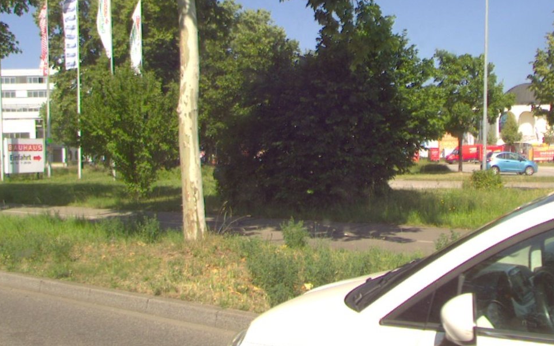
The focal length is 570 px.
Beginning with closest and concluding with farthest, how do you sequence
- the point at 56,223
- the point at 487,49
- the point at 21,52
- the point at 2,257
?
the point at 2,257
the point at 56,223
the point at 21,52
the point at 487,49

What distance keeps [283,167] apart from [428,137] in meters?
4.13

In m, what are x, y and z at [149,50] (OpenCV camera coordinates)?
(-11.37, -10.57, 51.57)

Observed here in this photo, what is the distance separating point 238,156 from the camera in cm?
1667

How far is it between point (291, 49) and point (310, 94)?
2.78m

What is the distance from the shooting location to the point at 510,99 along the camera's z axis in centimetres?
3335

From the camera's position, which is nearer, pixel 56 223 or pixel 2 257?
pixel 2 257

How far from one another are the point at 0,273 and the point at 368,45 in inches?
277

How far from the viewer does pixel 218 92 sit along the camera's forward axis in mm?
25644

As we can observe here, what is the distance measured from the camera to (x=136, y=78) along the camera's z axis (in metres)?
21.8

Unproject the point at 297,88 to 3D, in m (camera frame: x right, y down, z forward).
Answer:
(0.61, -2.30, 15.90)

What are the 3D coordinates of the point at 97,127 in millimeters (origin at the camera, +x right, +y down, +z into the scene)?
(-6312, -1561, 20449)

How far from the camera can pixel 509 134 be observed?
235ft

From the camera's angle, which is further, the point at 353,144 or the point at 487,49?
the point at 487,49

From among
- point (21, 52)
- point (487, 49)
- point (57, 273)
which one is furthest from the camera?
point (487, 49)

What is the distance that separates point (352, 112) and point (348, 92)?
2.23 feet

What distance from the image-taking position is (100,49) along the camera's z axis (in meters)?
56.1

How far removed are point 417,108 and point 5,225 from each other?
33.9ft

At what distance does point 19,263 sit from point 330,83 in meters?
8.46

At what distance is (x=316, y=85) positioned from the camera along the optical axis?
14.0m

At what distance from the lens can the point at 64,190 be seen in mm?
26330

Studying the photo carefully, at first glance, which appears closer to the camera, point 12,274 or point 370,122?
point 12,274

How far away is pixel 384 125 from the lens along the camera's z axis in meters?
15.3
